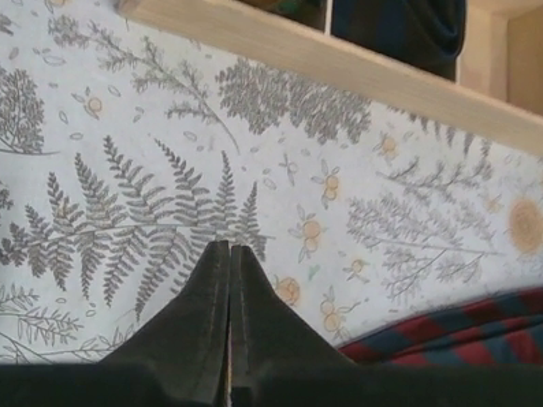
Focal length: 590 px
Operator: Where along the depth axis is the surface at (237, 83), counting from the camera? In inches, please. Digits only.
Robot: 14.5
Operator: depth of the surface at (504, 355)
In inches, please. Digits only.
Robot: 17.6
Operator: What distance is the surface at (446, 190) from the camera at? In inches, please. Digits only.
Robot: 17.7
Operator: For this photo, is the surface at (49, 185) or the surface at (423, 153) closer to the camera?
Robot: surface at (49, 185)
Operator: Distance between the surface at (504, 355) and the surface at (49, 185) please
In inches, please. Digits only.
Robot: 13.6
Operator: Depth of the surface at (104, 133) from the viewer? In inches, please. Digits only.
Robot: 12.6
Operator: is the camera less than 30 inches away from the surface at (281, 116)
Robot: Yes.
